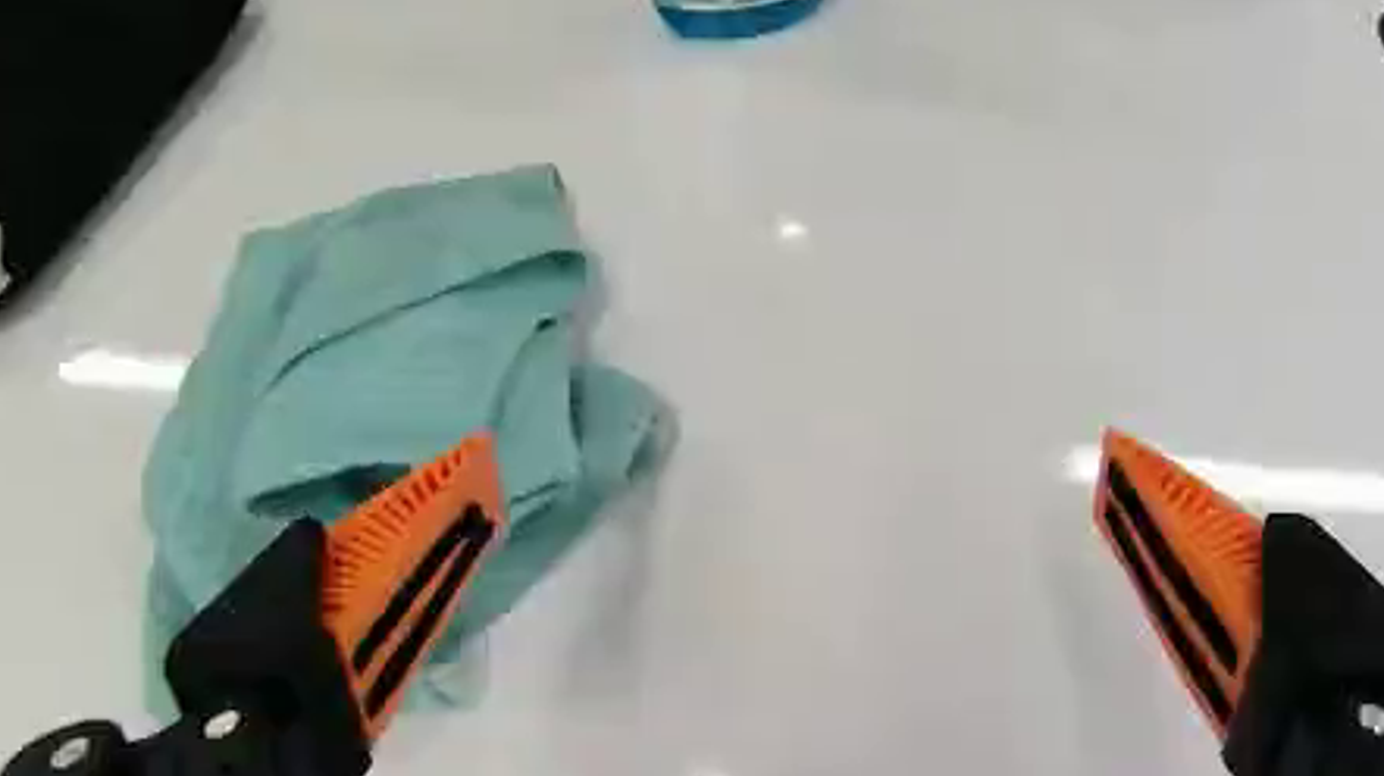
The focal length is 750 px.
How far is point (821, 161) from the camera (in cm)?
38.7
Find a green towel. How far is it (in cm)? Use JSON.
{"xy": [389, 326], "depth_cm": 26.1}
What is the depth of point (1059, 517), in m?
0.277
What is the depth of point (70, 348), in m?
0.304
